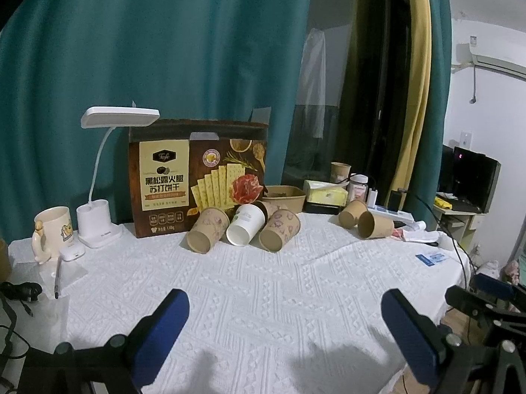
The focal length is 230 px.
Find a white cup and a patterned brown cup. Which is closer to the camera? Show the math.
White cup: at (245, 225), depth: about 47.1 cm
Patterned brown cup: at (207, 229), depth: about 42.7 cm
Depths: 42.7 < 47.1
Closer: patterned brown cup
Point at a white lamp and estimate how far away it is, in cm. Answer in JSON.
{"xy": [94, 221], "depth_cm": 38.4}
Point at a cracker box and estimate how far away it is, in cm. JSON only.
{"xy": [196, 179], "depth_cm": 47.9}
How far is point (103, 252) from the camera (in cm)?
36.6
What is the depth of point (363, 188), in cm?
78.6
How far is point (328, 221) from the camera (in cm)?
66.9
